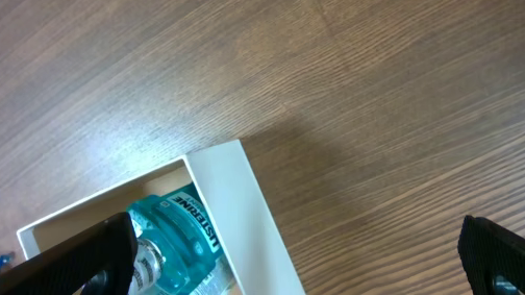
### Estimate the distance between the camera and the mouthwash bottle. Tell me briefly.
Looks like 23.3 cm.

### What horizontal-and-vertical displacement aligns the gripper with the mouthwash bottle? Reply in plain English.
8.8 cm left and 11.8 cm down to line up with the mouthwash bottle.

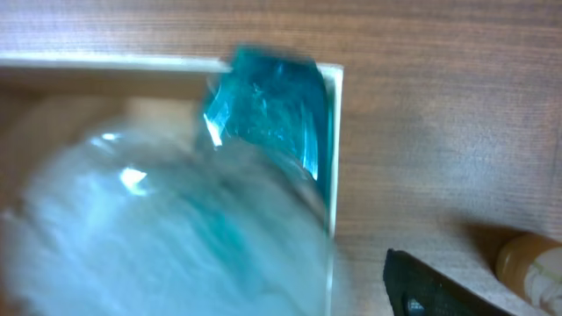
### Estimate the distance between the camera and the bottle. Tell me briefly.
Looks like 18.3 cm.

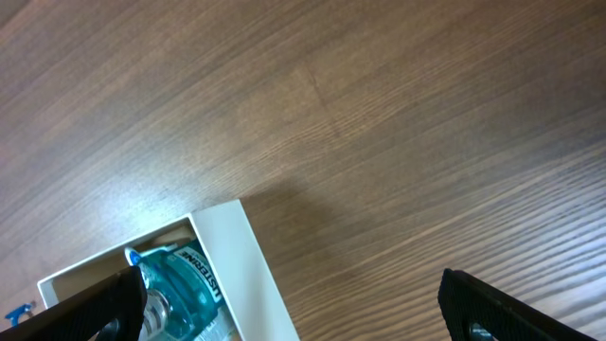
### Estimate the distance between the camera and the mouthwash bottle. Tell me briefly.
Looks like 23.0 cm.

